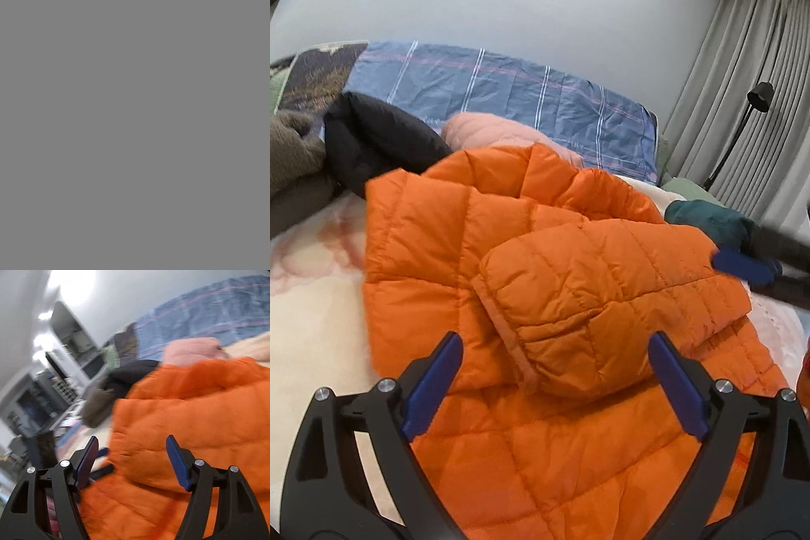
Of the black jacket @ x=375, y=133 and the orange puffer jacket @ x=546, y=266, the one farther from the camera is the black jacket.
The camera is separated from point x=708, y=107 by 1072 mm.
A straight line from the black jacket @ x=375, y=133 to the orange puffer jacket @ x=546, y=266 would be 251 mm long.
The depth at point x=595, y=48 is 944 mm.
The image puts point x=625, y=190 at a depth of 298 mm.
